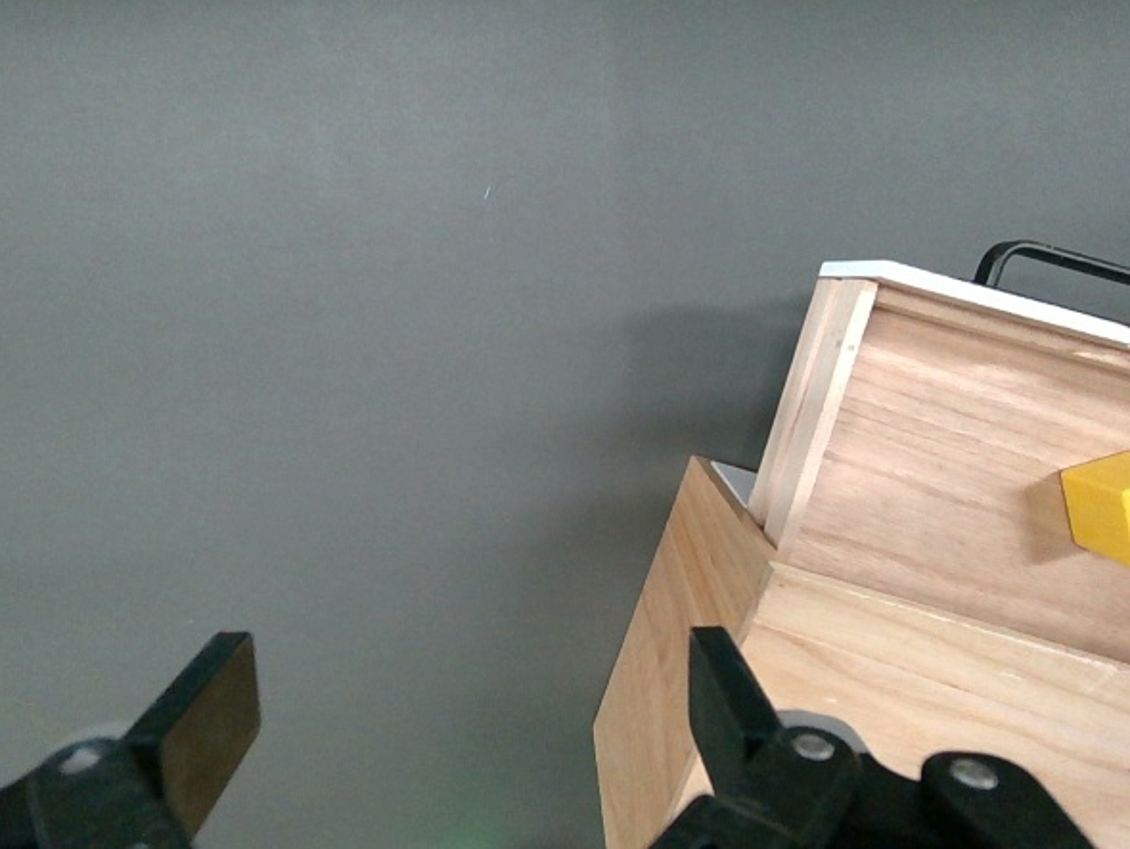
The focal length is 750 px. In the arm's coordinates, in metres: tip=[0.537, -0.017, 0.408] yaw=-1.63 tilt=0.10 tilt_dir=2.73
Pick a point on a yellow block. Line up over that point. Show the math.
Yellow block: pixel (1094, 485)
Going straight down, the gripper lands at: (528, 379)
Error right in the picture ≈ 0.326 m
Error up in the picture ≈ -0.042 m
Picture right, in the arm's axes = (cos(yaw), sin(yaw)) = (cos(-1.63), sin(-1.63)) = (-0.059, -0.998)
Picture up, in the arm's axes = (-sin(yaw), cos(yaw)) = (0.998, -0.059)
Move = error right · picture right + error up · picture up = 0.326 · (-0.059, -0.998) + (-0.042) · (0.998, -0.059) = (-0.061, -0.323) m
Goal = tip + move = (0.537, -0.017) + (-0.061, -0.323) = (0.476, -0.340) m
Distance to move = √((-0.061)² + (-0.323)²) = 0.329 m
Already lined up (within 0.02 m)? 0.329 ≥ 0.02, so no
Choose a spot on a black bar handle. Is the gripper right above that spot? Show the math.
Black bar handle: pixel (996, 259)
Going straight down, the gripper lands at: (528, 379)
Error right in the picture ≈ 0.260 m
Error up in the picture ≈ 0.086 m
Picture right, in the arm's axes = (cos(yaw), sin(yaw)) = (cos(-1.63), sin(-1.63)) = (-0.059, -0.998)
Picture up, in the arm's axes = (-sin(yaw), cos(yaw)) = (0.998, -0.059)
Move = error right · picture right + error up · picture up = 0.260 · (-0.059, -0.998) + 0.086 · (0.998, -0.059) = (0.070, -0.265) m
Goal = tip + move = (0.537, -0.017) + (0.070, -0.265) = (0.607, -0.282) m
Distance to move = √(0.070² + (-0.265)²) = 0.274 m
Lined up (within 0.02 m)? 0.274 ≥ 0.02, so no
